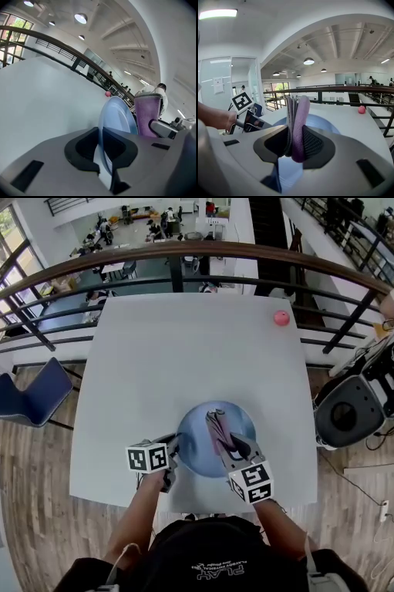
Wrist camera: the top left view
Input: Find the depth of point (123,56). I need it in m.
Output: 4.434m
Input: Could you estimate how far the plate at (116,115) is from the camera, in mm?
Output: 192mm
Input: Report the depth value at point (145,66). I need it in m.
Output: 3.037m
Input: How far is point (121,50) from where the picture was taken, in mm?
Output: 3902mm
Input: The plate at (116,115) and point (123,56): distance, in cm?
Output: 618.9cm
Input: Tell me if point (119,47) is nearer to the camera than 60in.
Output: No
